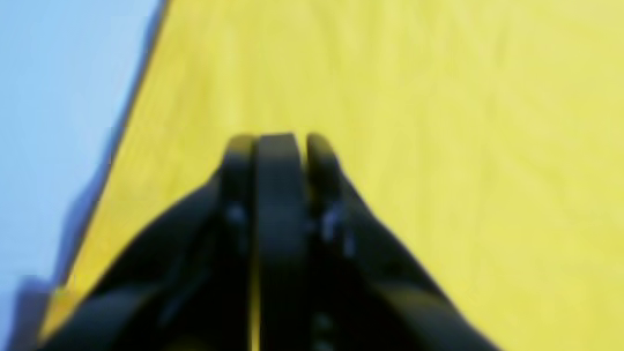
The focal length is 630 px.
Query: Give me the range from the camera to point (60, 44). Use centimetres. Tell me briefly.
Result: From the viewpoint of this photo, point (60, 44) is 21.1 cm away.
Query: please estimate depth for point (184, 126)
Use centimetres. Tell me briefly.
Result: From the lens, point (184, 126) is about 21.5 cm away.
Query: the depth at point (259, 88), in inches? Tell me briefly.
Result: In camera coordinates, point (259, 88) has a depth of 9.0 in.
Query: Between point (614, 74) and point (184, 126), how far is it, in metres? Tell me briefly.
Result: Measured point to point, point (184, 126) and point (614, 74) are 0.193 m apart.
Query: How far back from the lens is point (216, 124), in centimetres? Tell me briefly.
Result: Point (216, 124) has a depth from the camera of 21.9 cm.
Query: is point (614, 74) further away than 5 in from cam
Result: Yes
